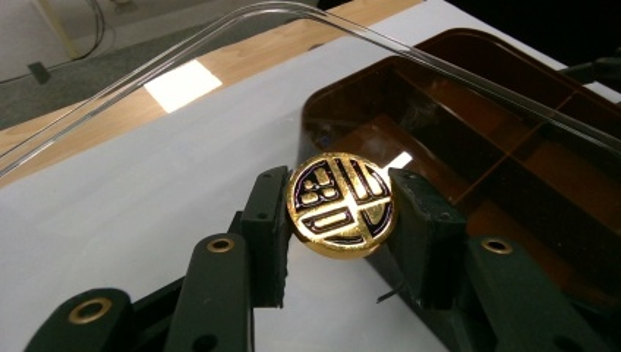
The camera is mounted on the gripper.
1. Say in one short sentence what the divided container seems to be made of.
It seems to be made of translucent brown plastic.
2. is the round gold knob located at (341, 206) behind point (188, 154) depth-wise
No
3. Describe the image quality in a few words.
Slightly grainy and soft, with bright reflections.
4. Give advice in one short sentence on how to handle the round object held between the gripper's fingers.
Keep a steady, gentle grip on its sides so it doesn't slip out or get scratched.
